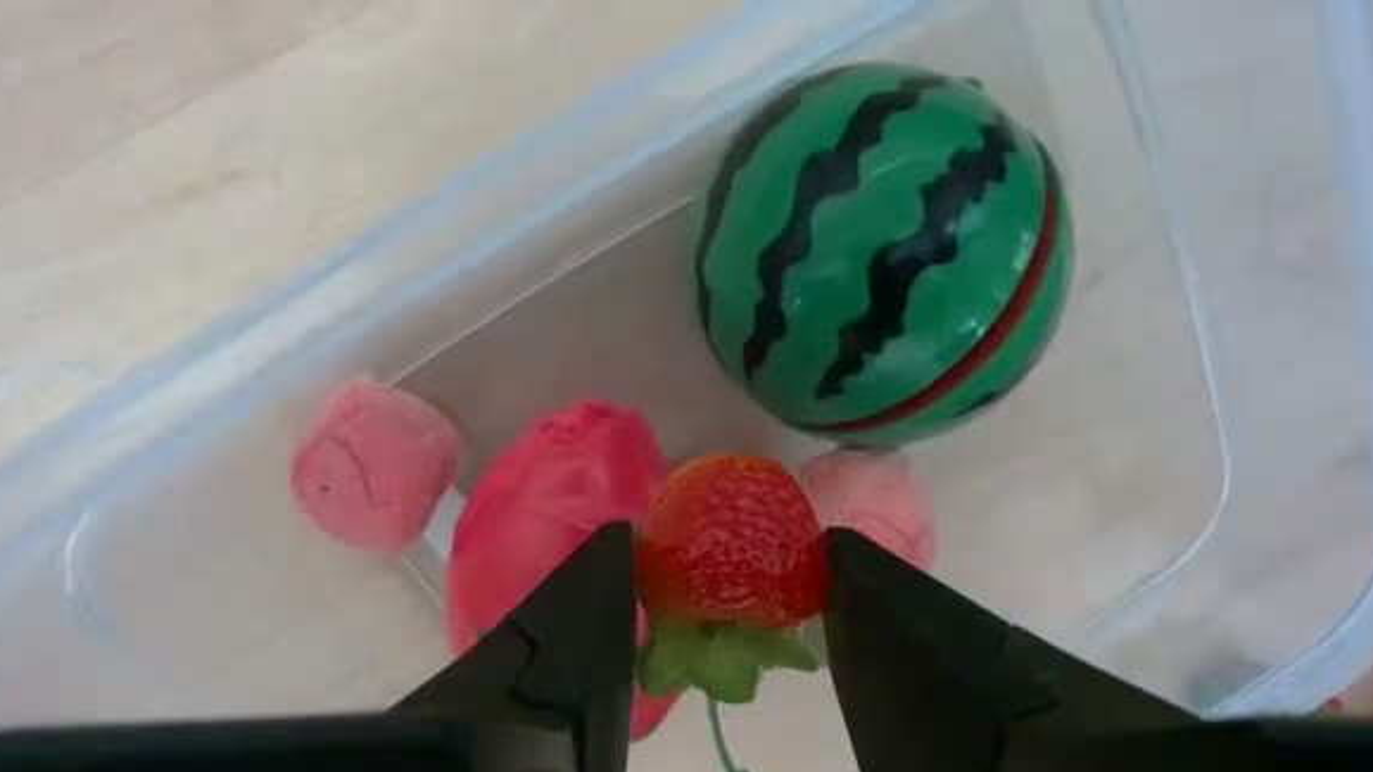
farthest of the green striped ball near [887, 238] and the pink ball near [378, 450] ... pink ball
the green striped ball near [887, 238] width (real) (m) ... 0.06
